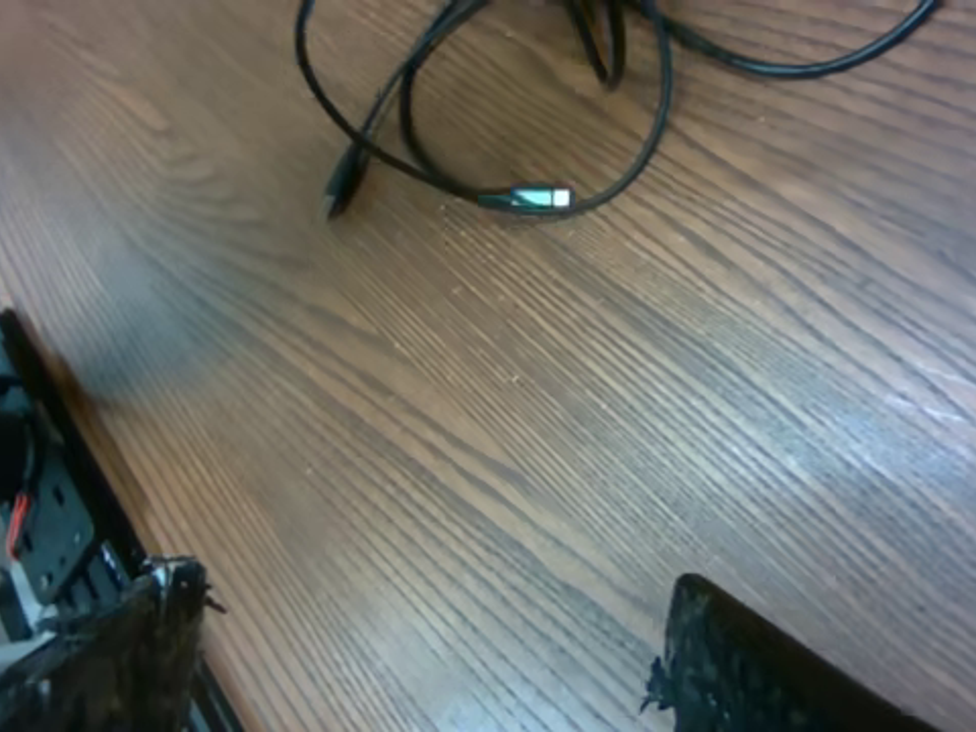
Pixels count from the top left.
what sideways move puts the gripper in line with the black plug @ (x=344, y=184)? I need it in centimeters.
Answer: Left: 5.5 centimeters.
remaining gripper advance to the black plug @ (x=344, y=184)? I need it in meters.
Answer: 0.303 meters.
